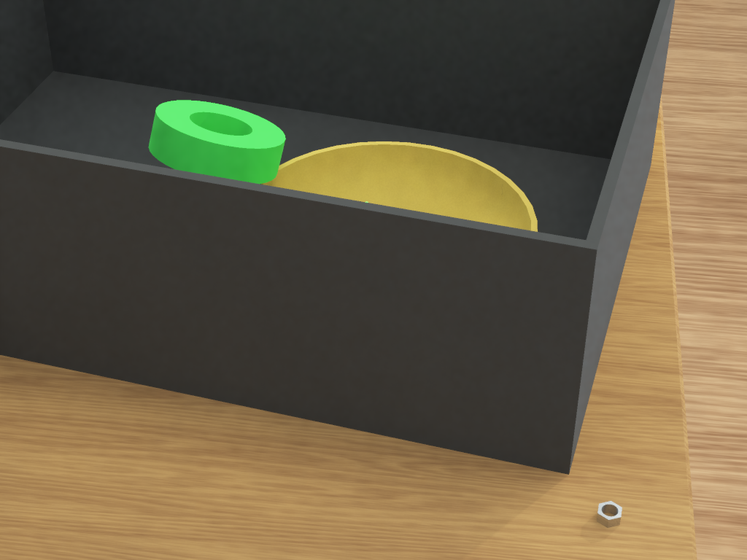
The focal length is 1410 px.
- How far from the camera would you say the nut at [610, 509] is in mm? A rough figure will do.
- roughly 589 millimeters
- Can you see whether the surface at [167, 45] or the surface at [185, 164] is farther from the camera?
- the surface at [167, 45]
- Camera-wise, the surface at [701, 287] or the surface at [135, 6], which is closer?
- the surface at [135, 6]
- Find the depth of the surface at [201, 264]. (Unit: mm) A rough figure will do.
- roughly 599 millimeters
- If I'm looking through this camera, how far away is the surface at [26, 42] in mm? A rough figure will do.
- roughly 847 millimeters
